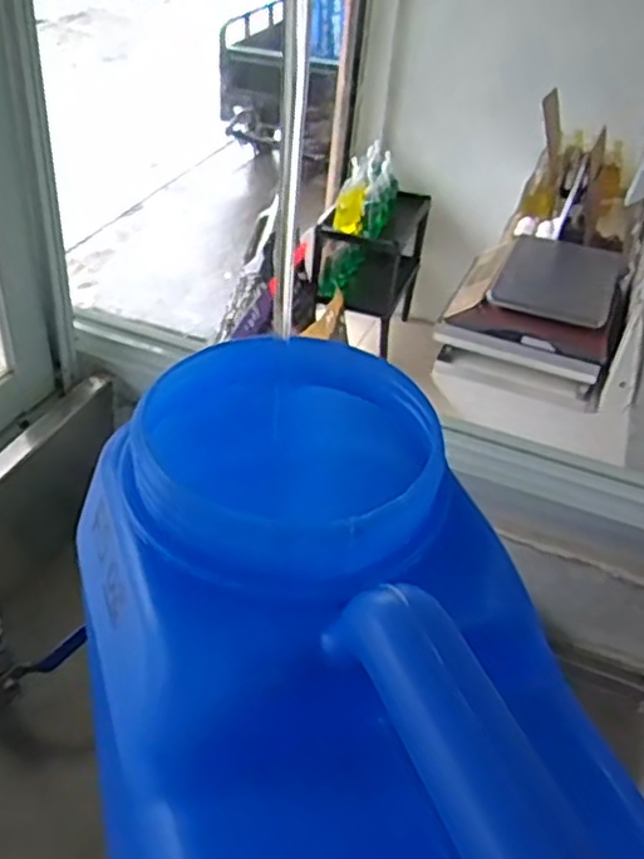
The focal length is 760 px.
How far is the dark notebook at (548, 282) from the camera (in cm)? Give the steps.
Edge pixels: (499, 271), (615, 297)
True size ≈ 23.0 cm
Apparent size = √((615 - 499)² + (297 - 271)²) = 119 px
Depth = focal length × true size / apparent size = 760 × 23.0 / 119 = 146.9 cm
